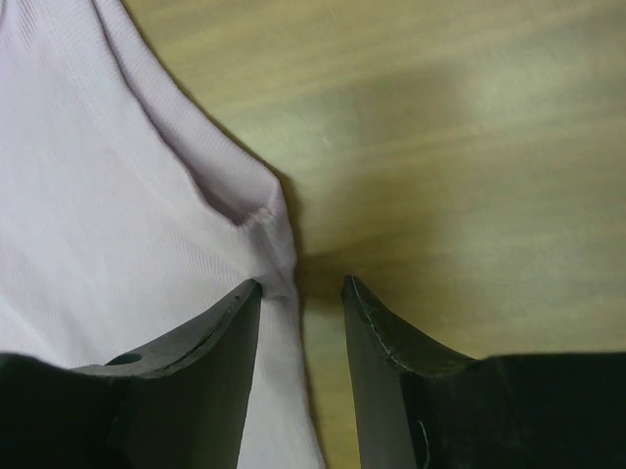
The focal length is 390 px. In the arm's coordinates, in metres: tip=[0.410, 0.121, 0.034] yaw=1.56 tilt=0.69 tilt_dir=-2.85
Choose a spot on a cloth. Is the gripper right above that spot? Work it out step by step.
Cloth: at (138, 214)
Where the gripper would land: (305, 282)
Error right in the image ≈ -0.072 m
Error up in the image ≈ 0.026 m
Image right, in the arm's axes = (cos(yaw), sin(yaw)) = (cos(1.56), sin(1.56)) = (0.011, 1.000)
Image up, in the arm's axes = (-sin(yaw), cos(yaw)) = (-1.000, 0.011)
Move = error right × image right + error up × image up = -0.072 × (0.011, 1.000) + 0.026 × (-1.000, 0.011) = (-0.027, -0.072) m
Goal = tip + move = (0.410, 0.121) + (-0.027, -0.072) = (0.383, 0.049) m
Distance to move = √((-0.027)² + (-0.072)²) = 0.077 m
Lined up (within 0.02 m)? 0.077 ≥ 0.02, so no
